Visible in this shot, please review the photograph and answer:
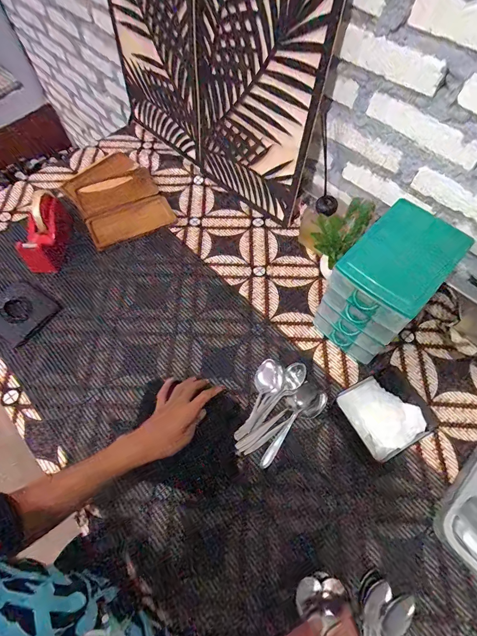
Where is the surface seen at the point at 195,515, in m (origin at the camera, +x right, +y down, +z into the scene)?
(-0.069, 0.319, 0.536)

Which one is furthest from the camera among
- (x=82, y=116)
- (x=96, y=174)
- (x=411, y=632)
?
(x=82, y=116)

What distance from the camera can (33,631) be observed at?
26.5 cm

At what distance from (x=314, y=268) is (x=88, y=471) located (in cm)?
57.8

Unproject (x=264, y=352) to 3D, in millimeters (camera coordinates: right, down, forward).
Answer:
(52, 69, 654)

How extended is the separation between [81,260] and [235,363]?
1.518 ft

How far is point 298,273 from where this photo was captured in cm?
75.1

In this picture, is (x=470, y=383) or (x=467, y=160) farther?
(x=470, y=383)

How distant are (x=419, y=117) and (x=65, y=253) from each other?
0.753 metres

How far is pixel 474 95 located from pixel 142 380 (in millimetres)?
678

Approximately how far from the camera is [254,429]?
0.574 metres

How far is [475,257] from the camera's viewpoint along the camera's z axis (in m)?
0.595

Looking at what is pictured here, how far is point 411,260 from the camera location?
50.1cm

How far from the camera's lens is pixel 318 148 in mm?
654

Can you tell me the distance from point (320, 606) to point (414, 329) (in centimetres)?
49.6

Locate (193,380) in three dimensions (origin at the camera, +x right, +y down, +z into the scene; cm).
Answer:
(-8.0, 11.3, 59.4)

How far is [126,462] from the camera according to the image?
45.1 centimetres

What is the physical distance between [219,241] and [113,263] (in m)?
0.262

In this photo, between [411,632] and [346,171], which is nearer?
[411,632]

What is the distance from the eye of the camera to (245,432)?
22.45 inches

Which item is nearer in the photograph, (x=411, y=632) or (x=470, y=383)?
(x=411, y=632)

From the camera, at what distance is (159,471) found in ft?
1.808

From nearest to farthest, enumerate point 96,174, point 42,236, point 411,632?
point 411,632 → point 42,236 → point 96,174
